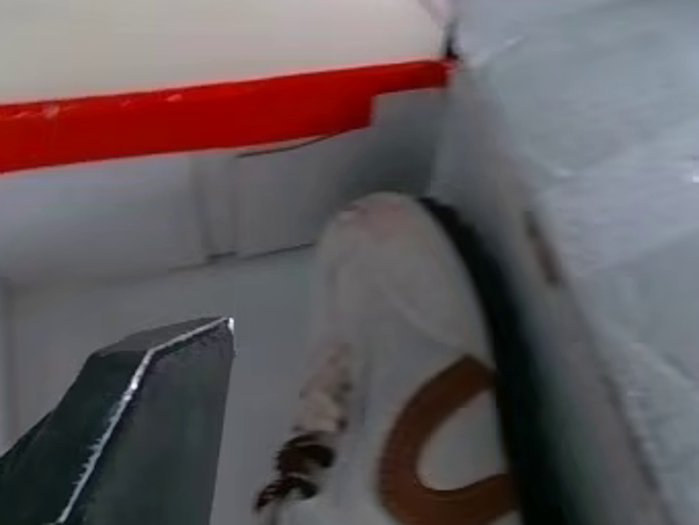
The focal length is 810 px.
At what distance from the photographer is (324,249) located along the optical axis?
0.200 m

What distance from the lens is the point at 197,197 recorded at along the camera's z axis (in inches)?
8.37

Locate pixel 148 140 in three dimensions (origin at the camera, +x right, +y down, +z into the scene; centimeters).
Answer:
(-4.6, -2.8, 19.4)

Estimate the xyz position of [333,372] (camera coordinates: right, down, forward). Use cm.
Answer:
(-0.3, 2.5, 18.3)

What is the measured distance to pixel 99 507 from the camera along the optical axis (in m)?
0.061

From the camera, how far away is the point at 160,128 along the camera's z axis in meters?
0.192

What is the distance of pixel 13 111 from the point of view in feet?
0.589

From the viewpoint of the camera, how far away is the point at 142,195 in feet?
0.677

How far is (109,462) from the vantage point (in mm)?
64

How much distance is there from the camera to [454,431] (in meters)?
0.173

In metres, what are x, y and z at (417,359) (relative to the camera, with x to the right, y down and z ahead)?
(0.015, 0.022, 0.179)

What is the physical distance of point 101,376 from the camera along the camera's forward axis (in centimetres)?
7.5

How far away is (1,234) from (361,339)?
0.092 metres
